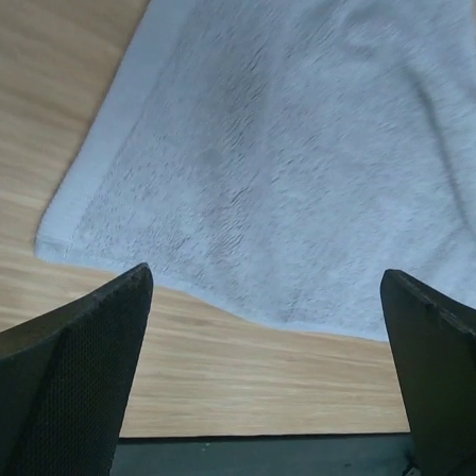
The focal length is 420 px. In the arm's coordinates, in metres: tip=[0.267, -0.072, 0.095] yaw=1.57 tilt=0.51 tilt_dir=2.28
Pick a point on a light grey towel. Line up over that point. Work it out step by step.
Light grey towel: at (293, 141)
Spot straight below the gripper: (210, 184)
Offset right in the image ≈ 0.045 m
Offset up in the image ≈ 0.017 m
Image right, in the arm's axes = (cos(yaw), sin(yaw)) = (cos(1.57), sin(1.57)) = (0.001, 1.000)
Image up, in the arm's axes = (-sin(yaw), cos(yaw)) = (-1.000, 0.001)
Move = offset right × image right + offset up × image up = 0.045 × (0.001, 1.000) + 0.017 × (-1.000, 0.001) = (-0.017, 0.045) m
New position = tip + move = (0.267, -0.072) + (-0.017, 0.045) = (0.250, -0.027) m
Length of the move = √((-0.017)² + 0.045²) = 0.048 m
Lined up before the move (within 0.02 m)? 0.048 ≥ 0.02, so no
